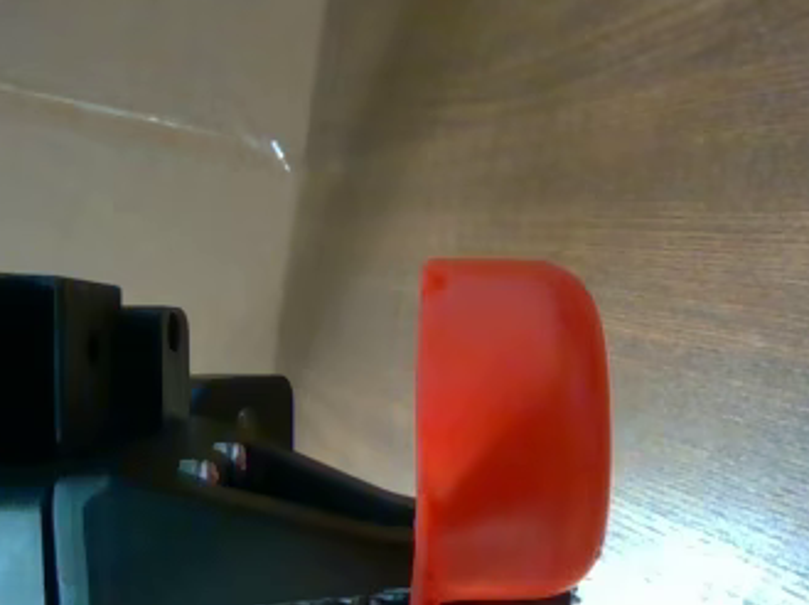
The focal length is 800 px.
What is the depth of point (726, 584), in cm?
25.3
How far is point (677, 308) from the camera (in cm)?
28.7
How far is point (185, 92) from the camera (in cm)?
73.0
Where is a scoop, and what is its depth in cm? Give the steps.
Position in the image: (512, 357)
Opposite edges: (417, 537), (598, 551)
Apparent span = √((598 - 417)² + (551 - 537)²) = 182 px
Actual span ≈ 2.6 cm
Depth = focal length · actual span / apparent span = 800 · 2.6 / 182 = 11.4 cm
